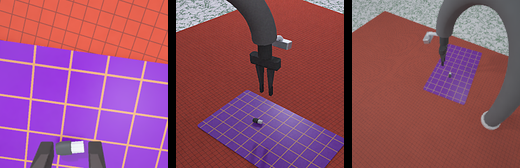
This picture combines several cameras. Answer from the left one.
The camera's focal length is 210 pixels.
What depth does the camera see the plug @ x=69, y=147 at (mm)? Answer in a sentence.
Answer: The plug @ x=69, y=147 sits 240 mm from the camera.
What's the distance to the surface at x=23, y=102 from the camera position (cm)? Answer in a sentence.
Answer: The depth of the surface at x=23, y=102 is 24.3 cm.
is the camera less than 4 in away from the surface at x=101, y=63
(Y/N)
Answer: N.
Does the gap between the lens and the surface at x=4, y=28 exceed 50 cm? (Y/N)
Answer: N.
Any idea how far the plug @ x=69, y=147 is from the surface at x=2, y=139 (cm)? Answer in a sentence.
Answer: The 3D distance between the plug @ x=69, y=147 and the surface at x=2, y=139 comes to 8.5 cm.
